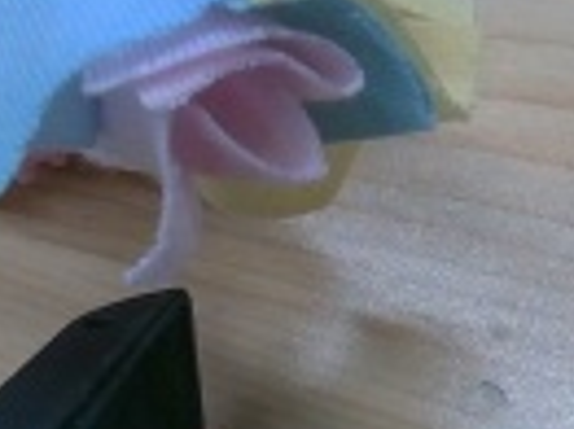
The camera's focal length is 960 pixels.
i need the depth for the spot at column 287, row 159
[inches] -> 3
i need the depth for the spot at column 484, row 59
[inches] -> 5
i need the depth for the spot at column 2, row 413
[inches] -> 3
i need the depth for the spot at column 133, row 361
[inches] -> 3
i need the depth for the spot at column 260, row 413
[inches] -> 4
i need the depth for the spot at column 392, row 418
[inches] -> 4
